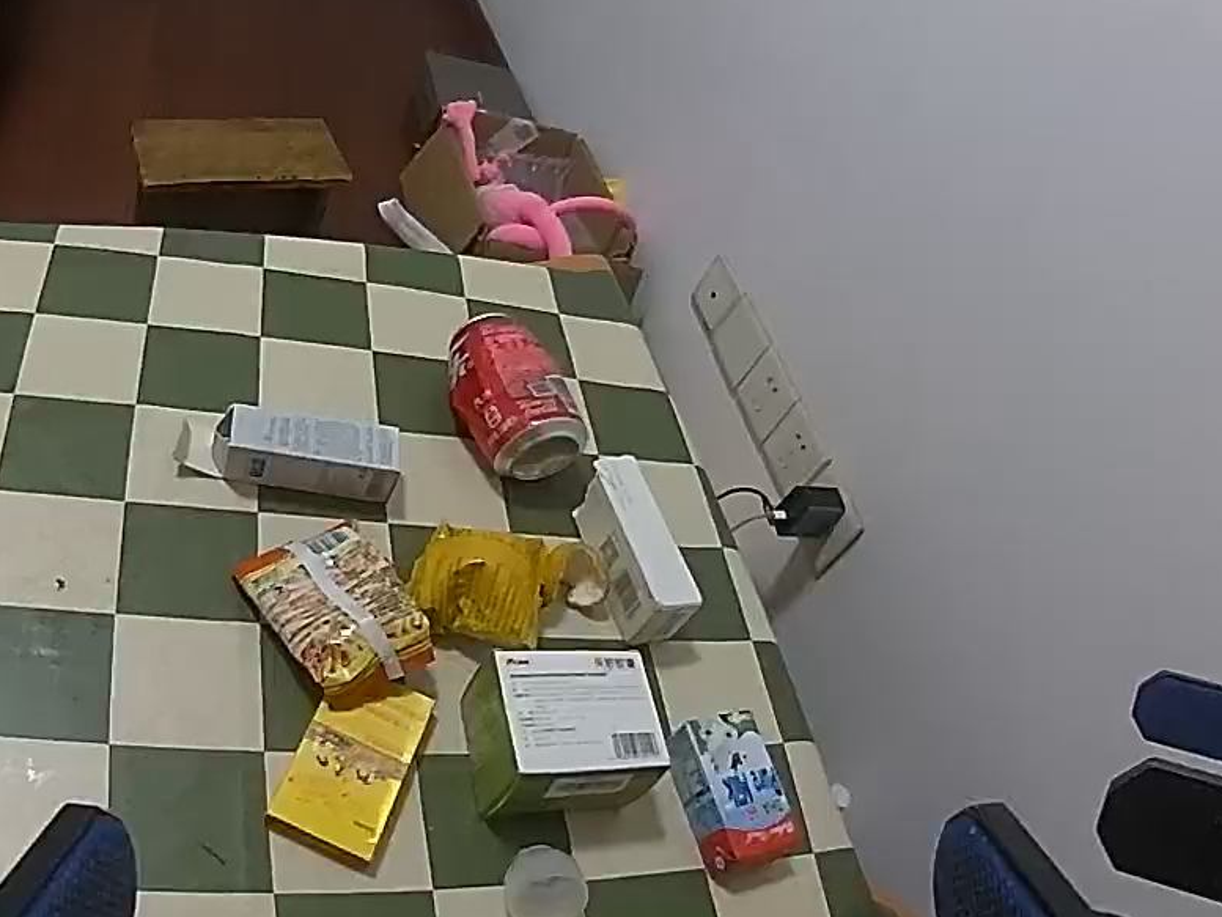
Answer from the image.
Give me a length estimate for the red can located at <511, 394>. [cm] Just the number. 12.1
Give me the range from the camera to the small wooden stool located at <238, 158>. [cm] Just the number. 113.1
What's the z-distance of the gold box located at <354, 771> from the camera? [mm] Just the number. 470
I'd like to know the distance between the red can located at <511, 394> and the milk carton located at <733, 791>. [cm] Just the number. 28.1
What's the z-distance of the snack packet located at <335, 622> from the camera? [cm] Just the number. 49.2
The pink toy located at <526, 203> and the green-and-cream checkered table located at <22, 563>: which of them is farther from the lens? pink toy
